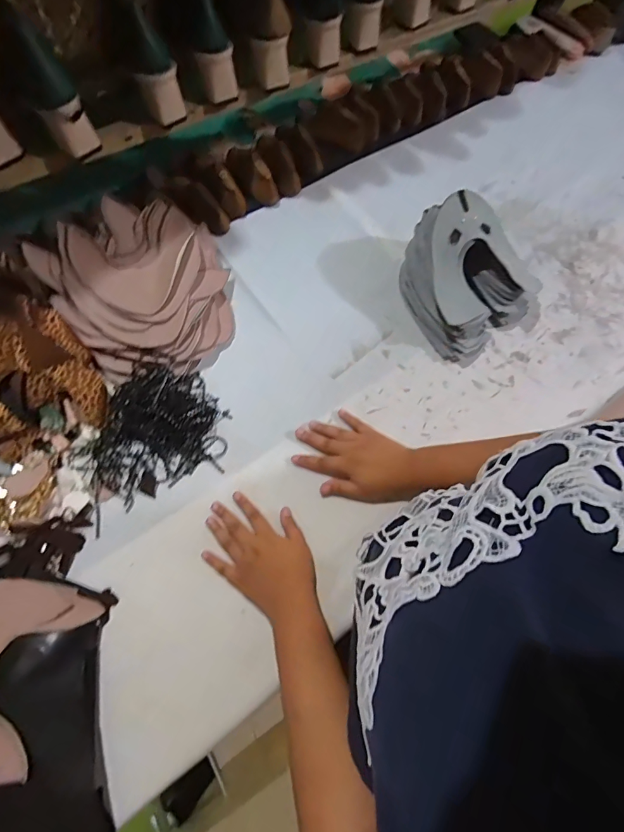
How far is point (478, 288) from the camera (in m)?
0.517
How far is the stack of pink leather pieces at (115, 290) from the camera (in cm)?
58.6
